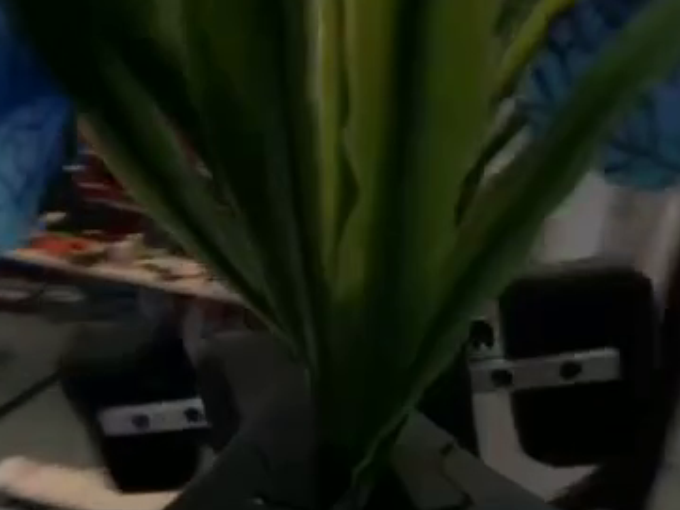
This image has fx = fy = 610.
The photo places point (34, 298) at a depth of 4.34 meters.
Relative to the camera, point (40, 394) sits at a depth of 2.97 meters.
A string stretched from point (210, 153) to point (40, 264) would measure 2.96 meters.
